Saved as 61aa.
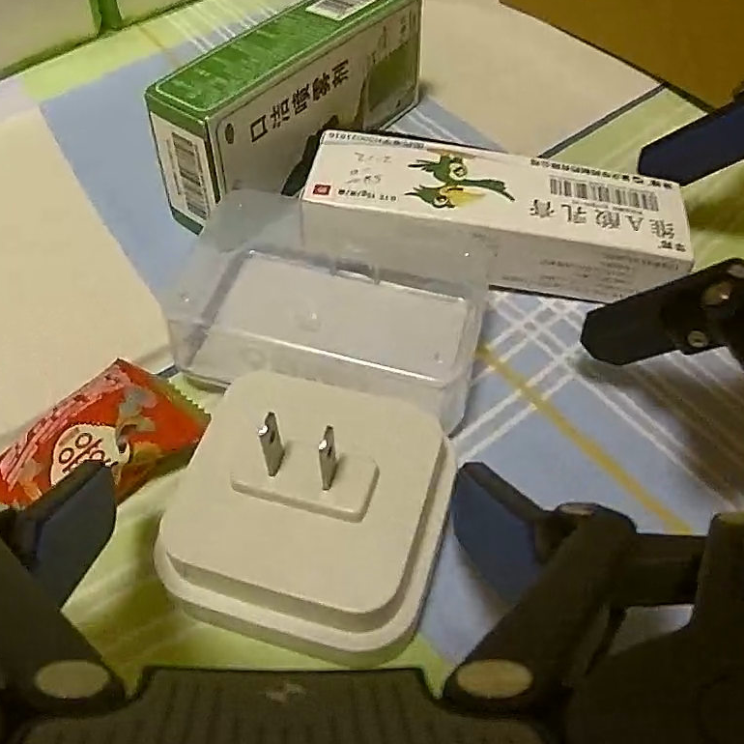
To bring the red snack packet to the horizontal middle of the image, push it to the right.
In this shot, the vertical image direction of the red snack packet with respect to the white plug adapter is up.
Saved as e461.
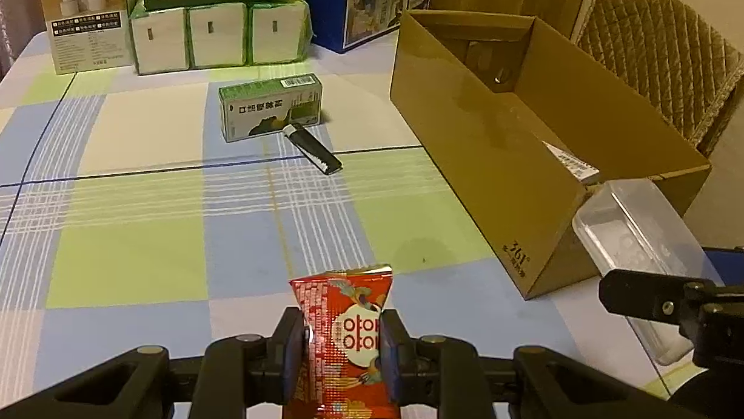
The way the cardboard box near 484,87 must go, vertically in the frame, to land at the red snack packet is down.
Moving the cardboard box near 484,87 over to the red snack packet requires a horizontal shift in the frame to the left.
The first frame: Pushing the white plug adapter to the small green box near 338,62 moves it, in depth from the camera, farther
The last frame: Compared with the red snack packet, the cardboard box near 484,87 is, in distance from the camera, farther.
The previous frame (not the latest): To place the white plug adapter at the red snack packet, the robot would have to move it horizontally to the left in the image.
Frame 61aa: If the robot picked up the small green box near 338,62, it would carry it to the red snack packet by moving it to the left in the frame.
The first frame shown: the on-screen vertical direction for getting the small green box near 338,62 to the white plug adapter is down
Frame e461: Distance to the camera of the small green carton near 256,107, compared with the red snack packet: farther.
